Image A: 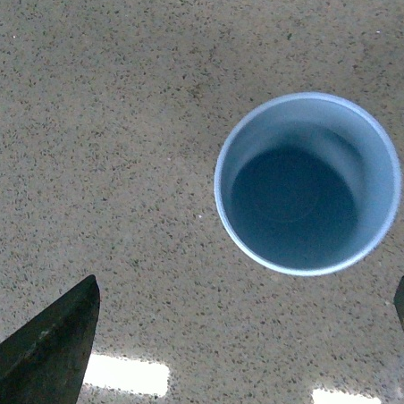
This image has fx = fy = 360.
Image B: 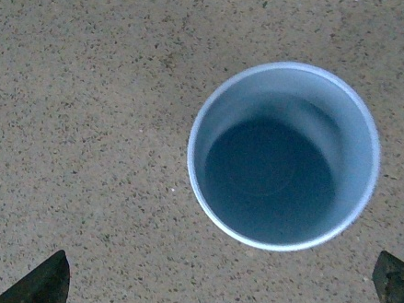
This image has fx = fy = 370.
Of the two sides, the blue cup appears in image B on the right.
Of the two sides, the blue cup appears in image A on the right.
